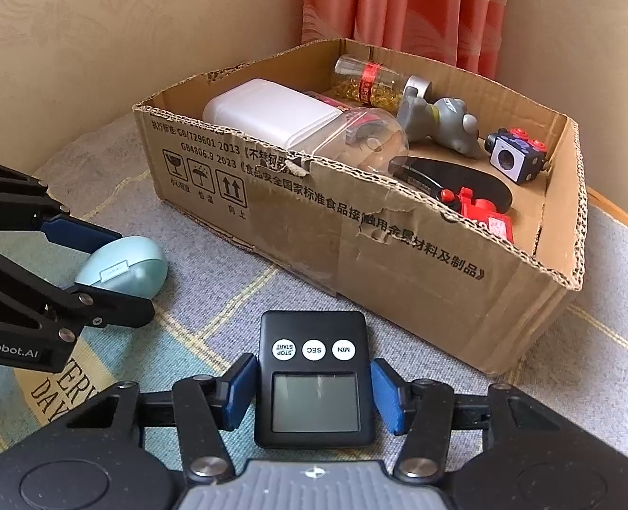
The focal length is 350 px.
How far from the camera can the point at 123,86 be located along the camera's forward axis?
333 mm

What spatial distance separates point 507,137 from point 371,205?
20.1cm

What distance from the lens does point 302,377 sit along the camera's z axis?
0.129 meters

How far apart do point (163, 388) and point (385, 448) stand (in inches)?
4.15

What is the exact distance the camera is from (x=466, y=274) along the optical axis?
12.5cm

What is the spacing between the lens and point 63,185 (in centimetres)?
25.7

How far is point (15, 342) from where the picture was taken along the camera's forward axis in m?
0.090

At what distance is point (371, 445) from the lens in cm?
12.3

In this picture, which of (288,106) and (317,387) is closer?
(317,387)

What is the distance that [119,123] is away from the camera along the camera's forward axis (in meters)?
0.326

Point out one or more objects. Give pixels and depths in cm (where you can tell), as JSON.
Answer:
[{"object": "cube toy", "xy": [516, 153], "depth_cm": 23.7}, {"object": "clear jar", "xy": [364, 135]}, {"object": "capsule bottle", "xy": [370, 82], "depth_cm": 30.4}, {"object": "black digital timer", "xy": [315, 375], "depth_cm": 13.0}, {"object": "white container", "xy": [270, 110], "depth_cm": 21.1}, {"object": "box", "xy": [421, 251], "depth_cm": 13.1}]

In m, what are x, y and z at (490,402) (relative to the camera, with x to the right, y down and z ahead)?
(0.045, 0.037, 0.076)

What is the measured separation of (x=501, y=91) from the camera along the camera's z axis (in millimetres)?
269

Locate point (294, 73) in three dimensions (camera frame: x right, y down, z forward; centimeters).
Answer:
(-1.7, -16.9, 29.8)

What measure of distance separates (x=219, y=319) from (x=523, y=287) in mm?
144

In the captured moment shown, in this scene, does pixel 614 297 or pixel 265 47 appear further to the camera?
pixel 265 47

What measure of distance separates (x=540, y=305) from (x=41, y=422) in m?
0.237
